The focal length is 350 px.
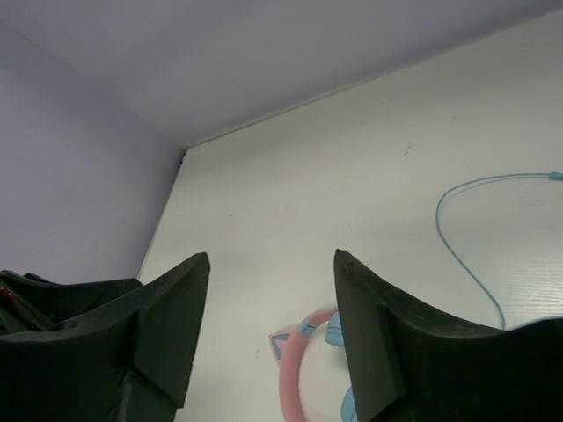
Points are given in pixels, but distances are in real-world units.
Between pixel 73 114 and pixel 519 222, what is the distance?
0.903m

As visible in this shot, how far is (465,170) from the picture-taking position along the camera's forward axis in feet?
1.488

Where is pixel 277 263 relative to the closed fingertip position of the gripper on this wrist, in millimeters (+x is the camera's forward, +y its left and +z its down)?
(435, 4, 64)

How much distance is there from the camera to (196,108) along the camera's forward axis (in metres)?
0.883

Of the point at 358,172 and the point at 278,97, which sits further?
the point at 278,97

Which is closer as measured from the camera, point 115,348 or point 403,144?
point 115,348

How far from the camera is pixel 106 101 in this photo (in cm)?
87.3

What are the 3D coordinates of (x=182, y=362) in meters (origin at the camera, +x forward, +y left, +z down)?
(0.108, 0.031, 0.047)

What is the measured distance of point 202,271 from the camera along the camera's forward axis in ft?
0.444

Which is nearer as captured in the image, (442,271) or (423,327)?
(423,327)

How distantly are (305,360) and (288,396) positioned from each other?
5.0cm

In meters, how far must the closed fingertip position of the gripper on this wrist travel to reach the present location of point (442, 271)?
0.333

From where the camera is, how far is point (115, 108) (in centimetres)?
89.0

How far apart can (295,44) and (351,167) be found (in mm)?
267

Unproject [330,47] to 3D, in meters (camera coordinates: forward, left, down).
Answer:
(0.639, -0.087, -0.306)

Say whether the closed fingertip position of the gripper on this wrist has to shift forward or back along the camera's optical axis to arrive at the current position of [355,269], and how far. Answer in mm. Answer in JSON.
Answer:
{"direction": "back", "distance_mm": 32}

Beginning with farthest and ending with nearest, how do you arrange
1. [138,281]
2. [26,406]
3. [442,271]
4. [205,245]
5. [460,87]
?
[205,245]
[460,87]
[442,271]
[138,281]
[26,406]

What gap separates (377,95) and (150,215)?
2.156ft

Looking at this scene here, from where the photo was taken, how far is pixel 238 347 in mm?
552

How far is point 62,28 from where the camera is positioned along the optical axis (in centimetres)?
73.5

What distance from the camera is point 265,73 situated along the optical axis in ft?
2.399

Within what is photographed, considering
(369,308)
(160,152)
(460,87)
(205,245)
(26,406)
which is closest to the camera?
(26,406)

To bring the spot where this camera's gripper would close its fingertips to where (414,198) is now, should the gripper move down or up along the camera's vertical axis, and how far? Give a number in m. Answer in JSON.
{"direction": "up", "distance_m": 0.040}

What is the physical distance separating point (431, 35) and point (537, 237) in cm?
38.2

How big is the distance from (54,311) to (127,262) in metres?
0.588

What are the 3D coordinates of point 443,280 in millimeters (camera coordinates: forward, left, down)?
(408, -189, 80)

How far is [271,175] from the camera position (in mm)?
705
